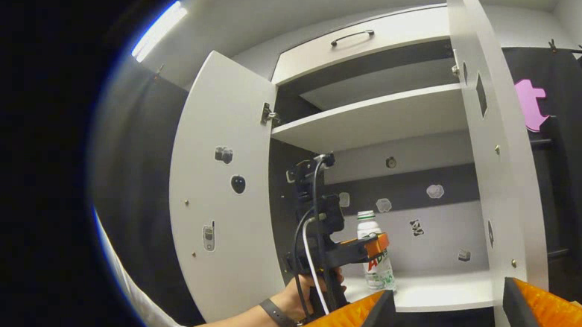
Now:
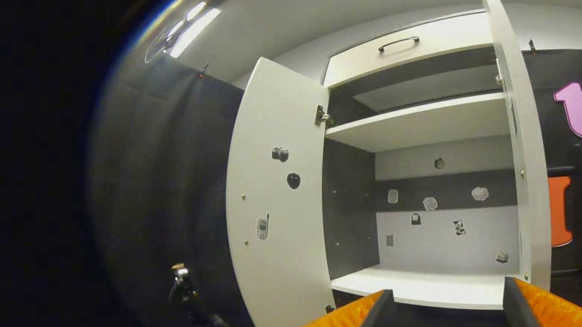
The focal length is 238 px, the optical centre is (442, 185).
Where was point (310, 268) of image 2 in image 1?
[264, 280]
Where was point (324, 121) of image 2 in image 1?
[270, 119]
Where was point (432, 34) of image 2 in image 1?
[388, 28]
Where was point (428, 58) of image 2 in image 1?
[382, 51]
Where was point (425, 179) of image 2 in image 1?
[376, 179]
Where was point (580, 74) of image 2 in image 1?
[531, 71]
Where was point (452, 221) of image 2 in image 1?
[408, 222]
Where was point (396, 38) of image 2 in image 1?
[350, 32]
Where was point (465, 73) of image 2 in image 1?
[419, 67]
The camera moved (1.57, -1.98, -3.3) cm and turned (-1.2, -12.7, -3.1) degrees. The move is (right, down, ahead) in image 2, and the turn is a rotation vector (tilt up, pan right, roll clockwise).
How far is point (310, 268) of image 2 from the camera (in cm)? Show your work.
Same point in image 1: (264, 280)
Lens distortion: too large to triangulate
Depth ≈ 48.6 cm
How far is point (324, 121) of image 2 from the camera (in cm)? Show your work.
Same point in image 1: (270, 119)
Lens distortion: too large to triangulate
Depth ≈ 57.4 cm
